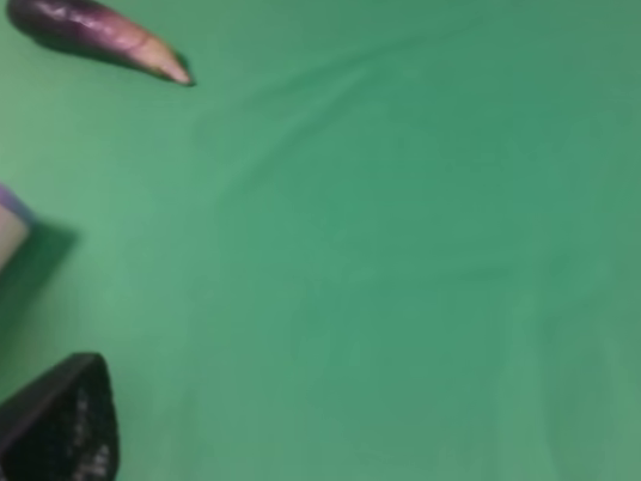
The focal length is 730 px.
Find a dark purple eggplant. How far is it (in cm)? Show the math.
Pixel: (66, 20)
Opposite edges: (95, 55), (111, 9)
Apparent size = √((111 - 95)² + (55 - 9)²) = 49 px
Actual size ≈ 3.7 cm
Distance = focal length × actual size / apparent size = 730 × 3.7 / 49 = 55.1 cm
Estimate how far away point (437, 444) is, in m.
0.367
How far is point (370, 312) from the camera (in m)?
0.413
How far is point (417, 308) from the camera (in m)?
0.410
